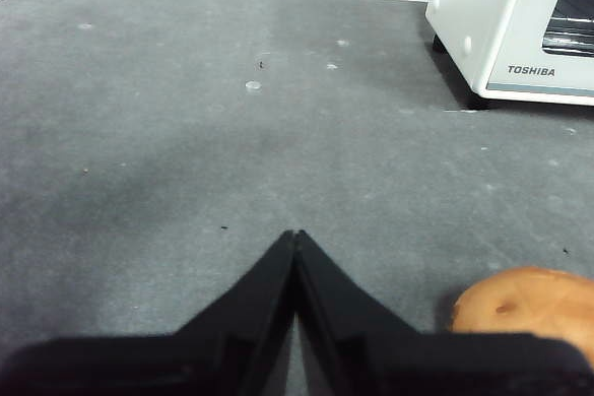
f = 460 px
On the wrist cam picture, the brown potato at pixel (x=539, y=300) is away from where the fingers aim, vertically, by 57 millimetres down.
Measured left/right from the fingertips, the brown potato at pixel (x=539, y=300) sits 104 millimetres to the right.
In the gripper's forward direction, the gap from the tips to the brown potato at pixel (x=539, y=300) measures 59 millimetres.
